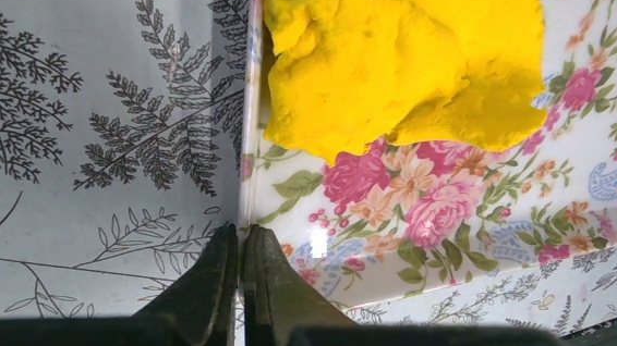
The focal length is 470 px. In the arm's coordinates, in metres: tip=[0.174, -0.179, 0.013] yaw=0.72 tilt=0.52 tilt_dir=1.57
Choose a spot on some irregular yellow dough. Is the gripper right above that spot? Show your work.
Irregular yellow dough: at (403, 17)
Going straight down, the gripper lands at: (241, 230)
Gap right in the picture ≈ 0.037 m
Gap up in the picture ≈ 0.068 m
Picture right, in the arm's axes = (cos(yaw), sin(yaw)) = (cos(0.72), sin(0.72)) = (0.752, 0.659)
Picture up, in the arm's axes = (-sin(yaw), cos(yaw)) = (-0.659, 0.752)
Move = gap right × picture right + gap up × picture up = 0.037 × (0.752, 0.659) + 0.068 × (-0.659, 0.752) = (-0.017, 0.076) m
Target = tip + move = (0.174, -0.179) + (-0.017, 0.076) = (0.157, -0.103) m
Distance to move = √((-0.017)² + 0.076²) = 0.078 m
Lined up (within 0.02 m)? 0.078 ≥ 0.02, so no
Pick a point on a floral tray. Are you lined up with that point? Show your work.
Floral tray: at (433, 213)
Going straight down, the gripper lands at: (241, 230)
Gap right in the picture ≈ 0.078 m
Gap up in the picture ≈ -0.010 m, ignoring height (the point only appears above the landing spot because of the viewpoint)
Picture right, in the arm's axes = (cos(yaw), sin(yaw)) = (cos(0.72), sin(0.72)) = (0.752, 0.659)
Picture up, in the arm's axes = (-sin(yaw), cos(yaw)) = (-0.659, 0.752)
Move = gap right × picture right + gap up × picture up = 0.078 × (0.752, 0.659) + (-0.010) × (-0.659, 0.752) = (0.065, 0.044) m
Target = tip + move = (0.174, -0.179) + (0.065, 0.044) = (0.239, -0.135) m
Distance to move = √(0.065² + 0.044²) = 0.078 m
Lined up (within 0.02 m)? 0.078 ≥ 0.02, so no
